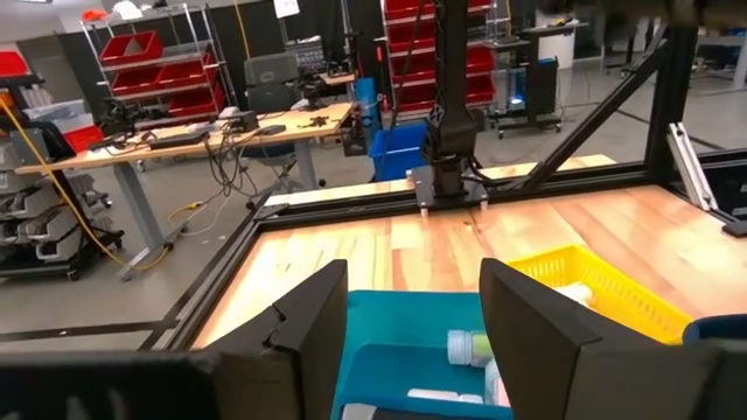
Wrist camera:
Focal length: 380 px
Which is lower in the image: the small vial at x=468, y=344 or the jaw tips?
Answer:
the small vial at x=468, y=344
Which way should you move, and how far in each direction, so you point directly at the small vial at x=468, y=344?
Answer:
right 0.076 m / down 0.182 m
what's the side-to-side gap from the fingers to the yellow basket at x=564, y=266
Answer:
right 0.203 m
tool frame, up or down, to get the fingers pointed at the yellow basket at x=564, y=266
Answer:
down
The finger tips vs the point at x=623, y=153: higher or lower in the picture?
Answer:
lower
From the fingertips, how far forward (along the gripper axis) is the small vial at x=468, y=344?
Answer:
0.195 m
